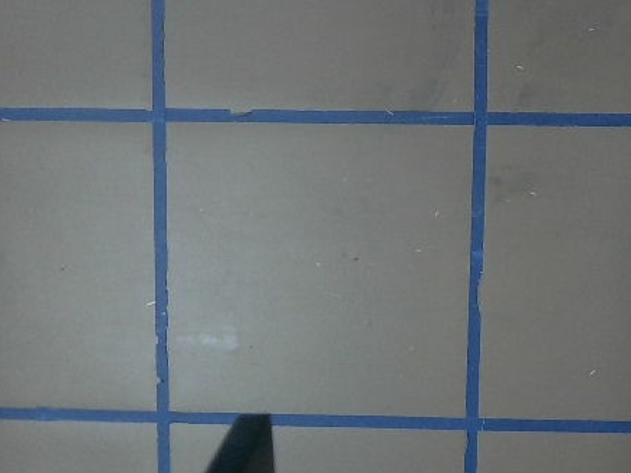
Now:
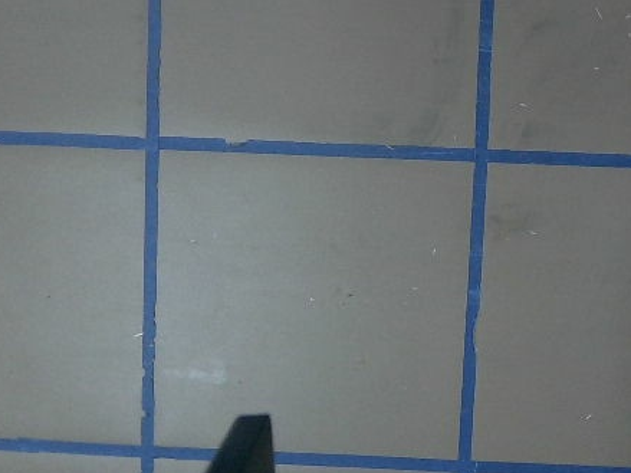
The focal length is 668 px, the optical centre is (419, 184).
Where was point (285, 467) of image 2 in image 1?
[296, 431]
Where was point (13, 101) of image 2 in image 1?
[22, 78]
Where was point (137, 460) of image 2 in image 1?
[153, 426]
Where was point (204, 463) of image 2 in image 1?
[219, 427]
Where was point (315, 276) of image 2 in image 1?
[321, 241]
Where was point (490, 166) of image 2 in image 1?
[490, 128]
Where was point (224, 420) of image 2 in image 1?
[237, 384]
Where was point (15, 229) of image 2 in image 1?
[28, 203]
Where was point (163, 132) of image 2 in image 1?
[169, 105]
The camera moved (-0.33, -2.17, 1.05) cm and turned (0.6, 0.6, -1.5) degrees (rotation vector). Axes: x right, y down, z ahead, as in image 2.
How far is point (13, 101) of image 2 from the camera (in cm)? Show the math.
Match in image 1: (22, 78)
Lens distortion: small
Corrected for the turn = (22, 78) rotated by (-0.6, -0.6, 1.5) degrees = (16, 74)
Disparity in y = 74 − 101 = -27 px
Pixels from centre = 74 − 184 = -110 px
Depth = (focal length × move down − pixels from centre × move ahead) ÷ disparity = (668 × (-2.17) − (-110) × 1.05) ÷ (-27) = (-1449.56 − (-115.5)) ÷ (-27) = -1334.06 ÷ (-27) = 49.4 cm
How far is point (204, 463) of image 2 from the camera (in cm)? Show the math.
Match in image 1: (219, 427)
Lens distortion: small
Corrected for the turn = (219, 427) rotated by (-0.6, -0.6, 1.5) degrees = (204, 430)
Disparity in y = 430 − 463 = -33 px
Pixels from centre = 430 − 184 = 246 px
Depth = (focal length × move down − pixels from centre × move ahead) ÷ disparity = (668 × (-2.17) − 246 × 1.05) ÷ (-33) = (-1449.56 − 258.3) ÷ (-33) = -1707.86 ÷ (-33) = 51.8 cm
